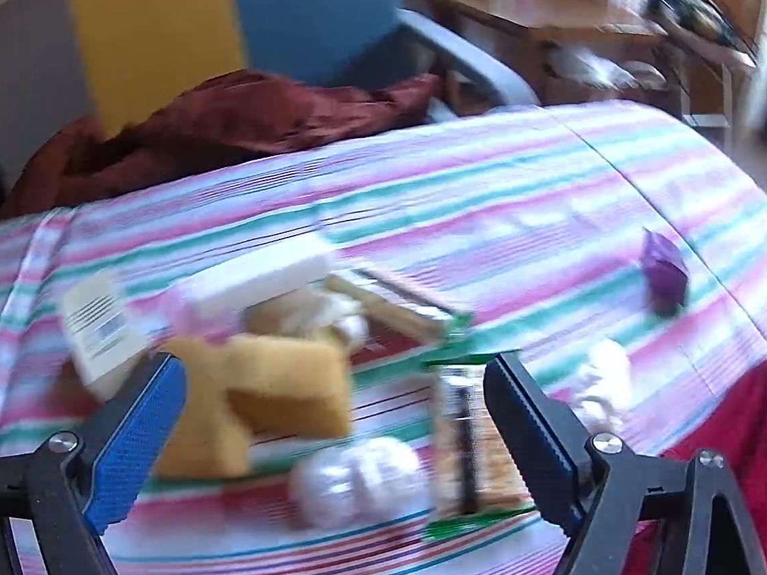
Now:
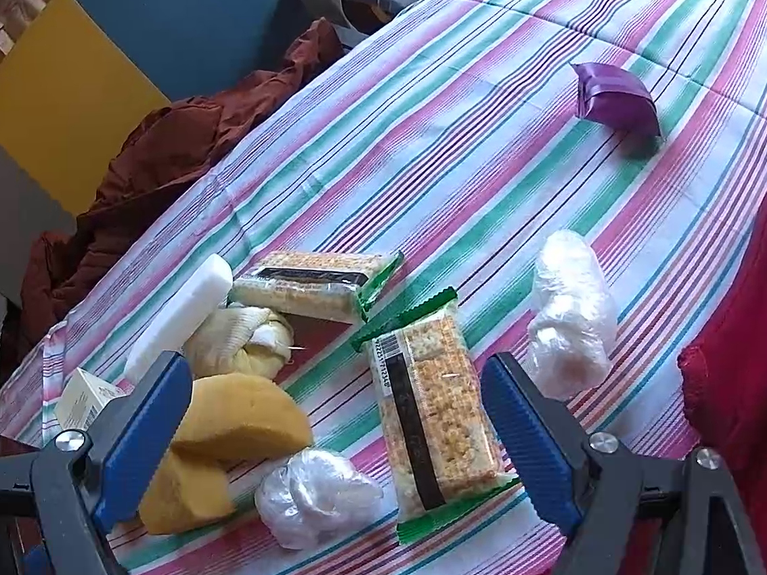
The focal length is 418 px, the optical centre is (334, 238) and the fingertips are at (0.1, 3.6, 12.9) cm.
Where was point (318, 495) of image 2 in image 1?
[377, 479]
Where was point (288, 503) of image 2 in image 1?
[340, 479]
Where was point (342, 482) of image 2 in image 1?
[398, 473]
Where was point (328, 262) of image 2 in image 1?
[412, 288]
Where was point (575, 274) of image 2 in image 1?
[617, 372]
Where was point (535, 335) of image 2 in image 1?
[579, 404]
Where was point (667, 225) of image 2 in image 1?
[669, 369]
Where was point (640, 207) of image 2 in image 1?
[653, 349]
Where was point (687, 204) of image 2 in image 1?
[685, 360]
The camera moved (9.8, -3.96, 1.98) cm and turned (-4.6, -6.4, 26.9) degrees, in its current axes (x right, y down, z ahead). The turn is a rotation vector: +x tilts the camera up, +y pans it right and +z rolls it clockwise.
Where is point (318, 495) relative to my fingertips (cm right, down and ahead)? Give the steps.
Same point in image 1: (377, 479)
Lens distortion: too large to triangulate
Estimated depth ≈ 16.2 cm
Right of the camera ≈ -0.7 cm
Down from the camera ≈ 11.6 cm
Offset = (right, down, depth) - fingertips = (-0.7, 11.6, 16.2) - (0.1, 3.6, 12.9) = (-0.8, 8.0, 3.3) cm
Would the fingertips close on that exact spot? no
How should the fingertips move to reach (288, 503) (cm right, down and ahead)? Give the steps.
Same point in image 1: (340, 479)
Lens distortion: too large to triangulate
Estimated depth ≈ 17.1 cm
Right of the camera ≈ -2.2 cm
Down from the camera ≈ 12.8 cm
Offset = (right, down, depth) - fingertips = (-2.2, 12.8, 17.1) - (0.1, 3.6, 12.9) = (-2.3, 9.2, 4.2) cm
Would the fingertips close on that exact spot? no
